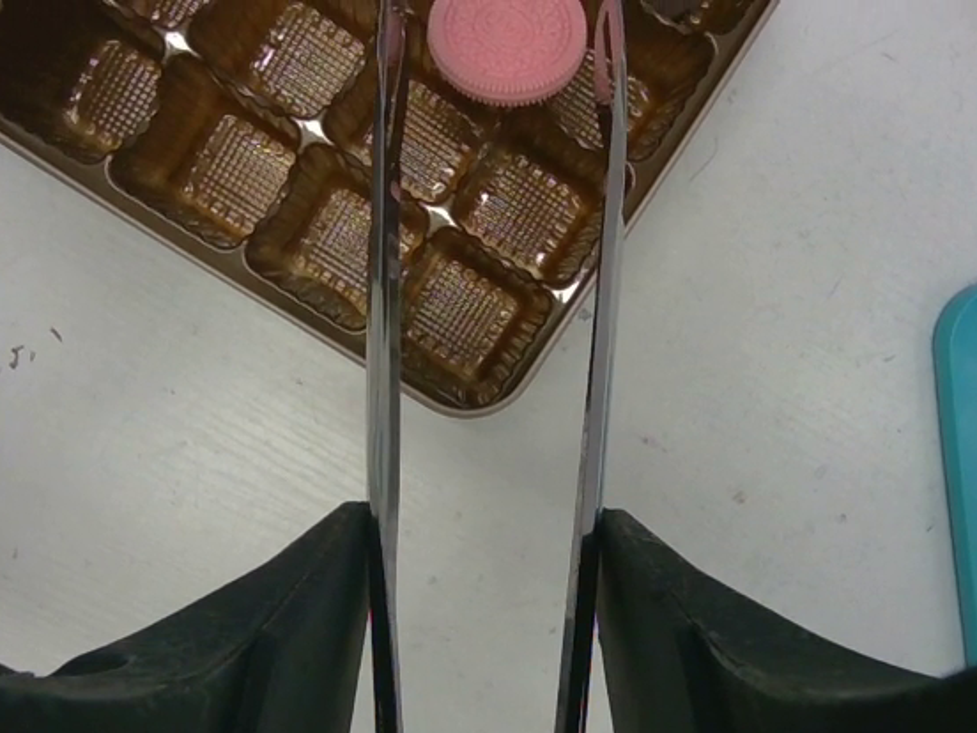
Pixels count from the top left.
**If I jog the gripper right, will it be heading away from the square brown gridded tin @ (184, 105)? Answer in JSON.**
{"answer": true}

**Which way along the image's horizontal axis does the square brown gridded tin @ (184, 105) need to go to meet the pink cookie? Reply with left or right. Answer in JSON.**
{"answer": "right"}

